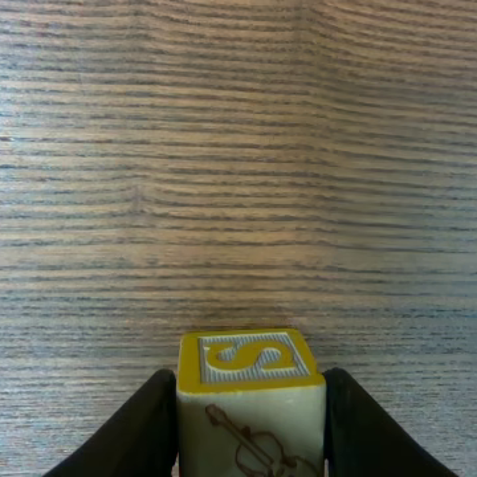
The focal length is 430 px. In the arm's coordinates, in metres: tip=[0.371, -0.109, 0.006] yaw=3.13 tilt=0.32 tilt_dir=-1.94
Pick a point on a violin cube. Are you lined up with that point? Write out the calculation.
Violin cube: pixel (251, 386)
Where the gripper would land: (249, 391)
Error right in the picture ≈ 0.000 m
Error up in the picture ≈ 0.008 m
Picture right, in the arm's axes = (cos(yaw), sin(yaw)) = (cos(3.13), sin(3.13)) = (-1.000, 0.012)
Picture up, in the arm's axes = (-sin(yaw), cos(yaw)) = (-0.012, -1.000)
Move = error right × picture right + error up × picture up = 0.000 × (-1.000, 0.012) + 0.008 × (-0.012, -1.000) = (0.000, -0.008) m
Goal = tip + move = (0.371, -0.109) + (0.000, -0.008) = (0.371, -0.117) m
Length of the move = √(0.000² + (-0.008)²) = 0.008 m
Lined up (within 0.02 m)? 0.008 < 0.02, so yes
